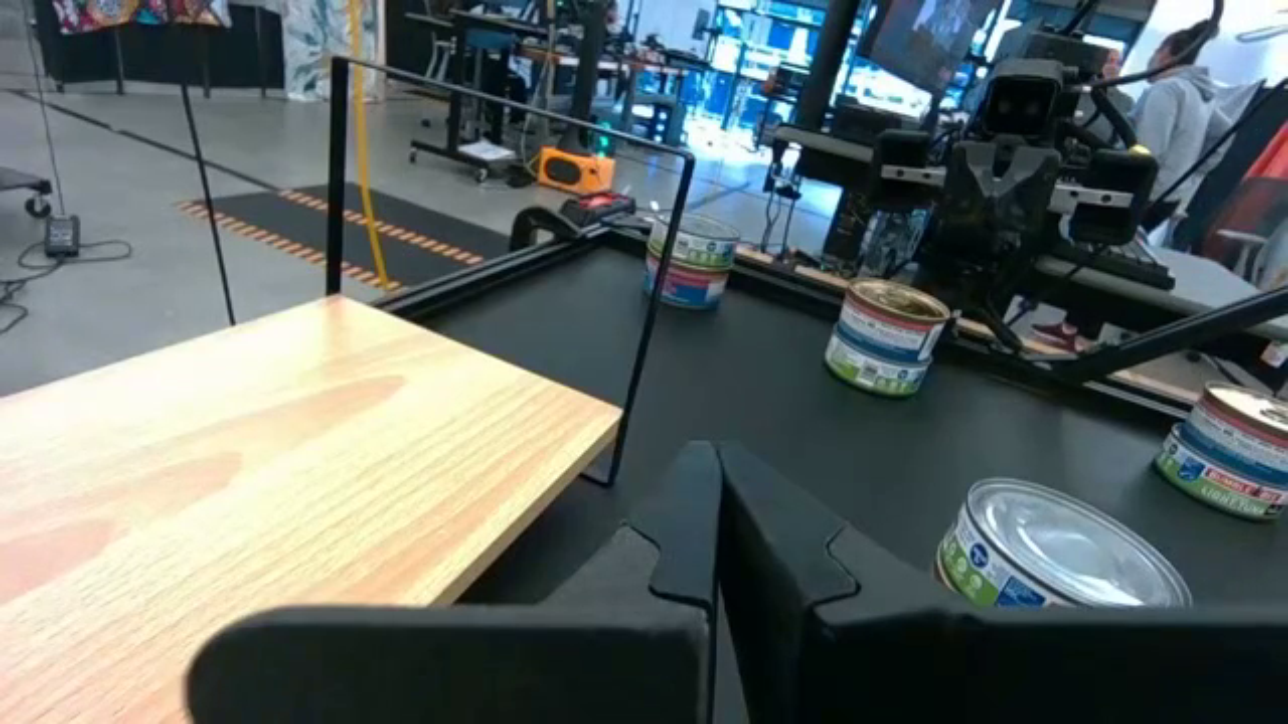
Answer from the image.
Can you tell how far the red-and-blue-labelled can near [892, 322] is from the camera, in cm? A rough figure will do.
around 52 cm

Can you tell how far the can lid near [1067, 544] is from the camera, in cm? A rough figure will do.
around 27 cm

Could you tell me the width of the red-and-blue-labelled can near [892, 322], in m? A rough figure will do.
around 0.08 m

